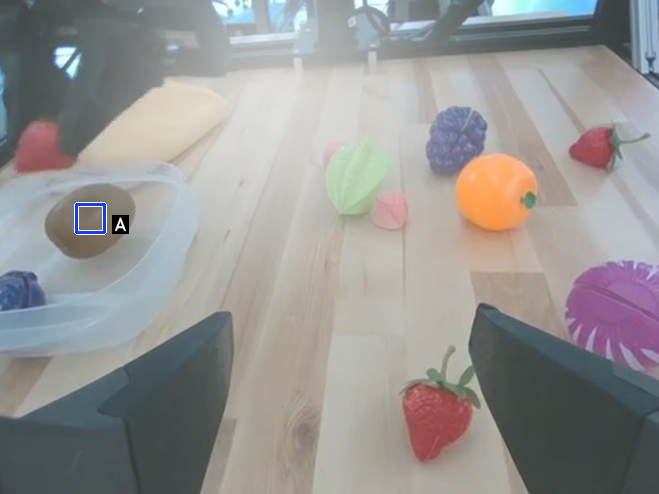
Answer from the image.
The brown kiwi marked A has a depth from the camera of 31.7 cm.
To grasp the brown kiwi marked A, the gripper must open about 6.3 cm.
